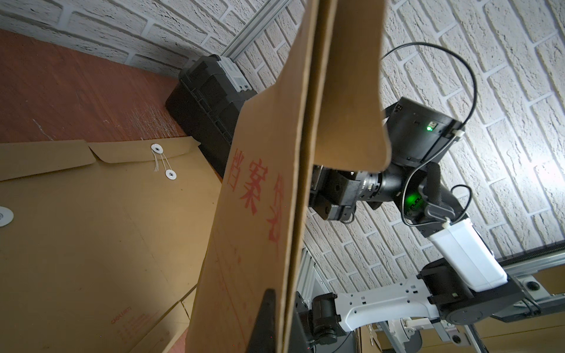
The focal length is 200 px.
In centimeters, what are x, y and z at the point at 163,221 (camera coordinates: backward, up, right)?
(-37.5, -6.9, -21.7)

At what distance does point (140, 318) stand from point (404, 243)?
0.76 metres

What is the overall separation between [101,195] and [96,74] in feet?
0.88

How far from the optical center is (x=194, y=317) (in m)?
0.18

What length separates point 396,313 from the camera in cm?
41.1

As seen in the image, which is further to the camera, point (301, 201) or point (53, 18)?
point (53, 18)

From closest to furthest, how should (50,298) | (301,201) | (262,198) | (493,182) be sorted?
(301,201) → (262,198) → (50,298) → (493,182)

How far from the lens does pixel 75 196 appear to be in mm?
287

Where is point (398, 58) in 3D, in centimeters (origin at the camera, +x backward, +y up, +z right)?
(-57.1, 33.4, 34.7)

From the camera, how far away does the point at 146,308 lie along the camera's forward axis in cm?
29.3

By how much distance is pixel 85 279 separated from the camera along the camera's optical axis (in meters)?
0.26

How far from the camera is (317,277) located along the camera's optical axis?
30.97 inches

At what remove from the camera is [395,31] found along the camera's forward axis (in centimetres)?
55.6

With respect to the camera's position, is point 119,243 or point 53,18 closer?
point 119,243

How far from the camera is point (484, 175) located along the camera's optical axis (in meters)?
0.57

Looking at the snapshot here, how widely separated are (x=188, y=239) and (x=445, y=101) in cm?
74.6

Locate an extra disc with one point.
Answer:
[3,215]

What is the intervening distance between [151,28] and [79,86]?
0.717 ft
